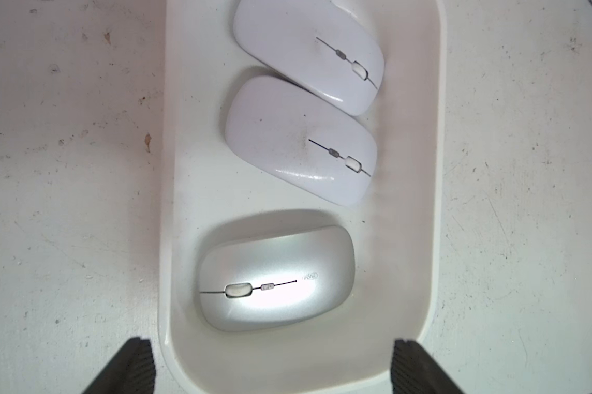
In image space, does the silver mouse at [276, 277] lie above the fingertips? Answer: Yes.
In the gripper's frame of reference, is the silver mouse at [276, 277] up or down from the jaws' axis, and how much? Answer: Move the gripper 0.072 m down.
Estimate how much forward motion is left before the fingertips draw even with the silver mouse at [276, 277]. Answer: The silver mouse at [276, 277]: 0.104 m.
